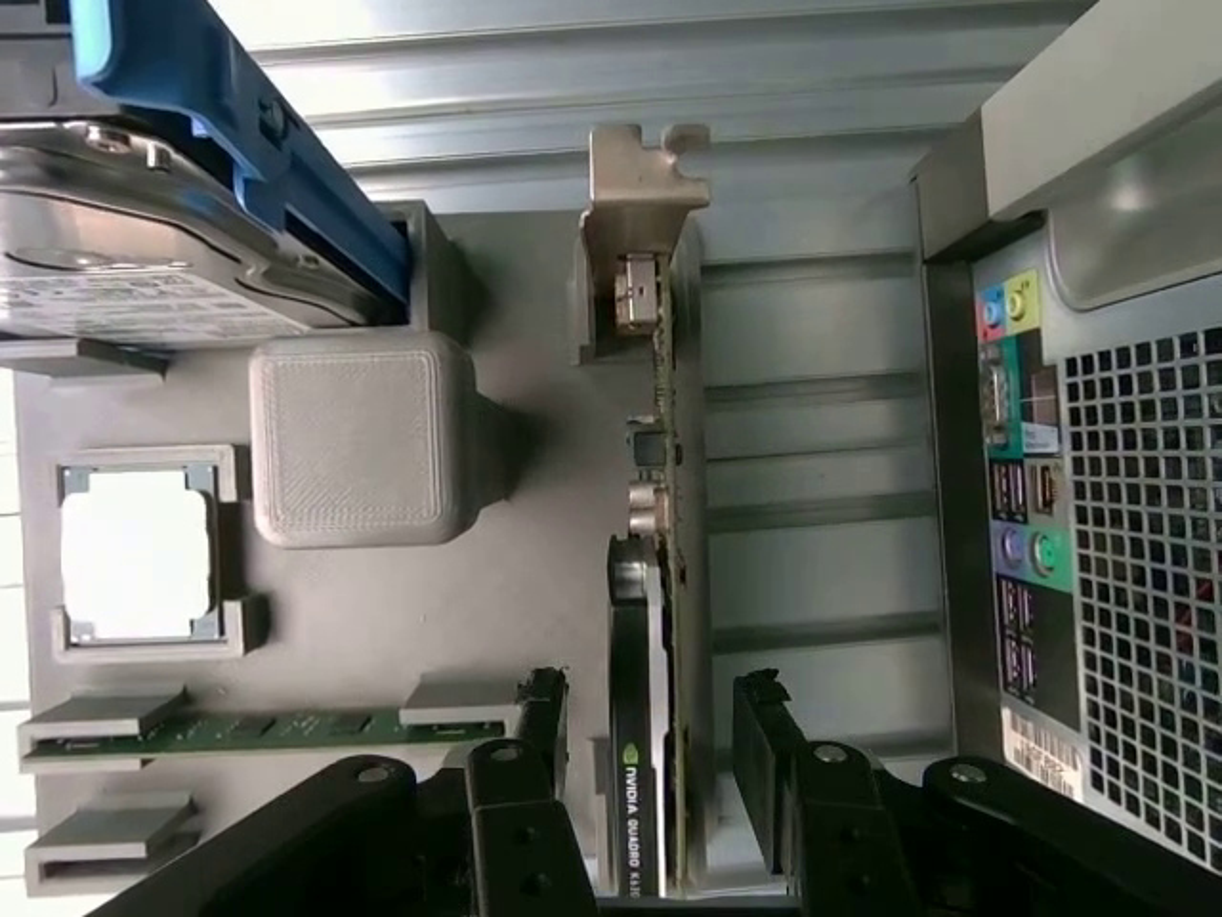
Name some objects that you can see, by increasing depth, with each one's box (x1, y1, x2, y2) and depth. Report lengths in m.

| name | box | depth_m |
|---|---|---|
| hard drive | [0, 120, 393, 350] | 0.118 |
| computer processor | [53, 447, 265, 663] | 0.223 |
| green memory module | [23, 709, 504, 764] | 0.224 |

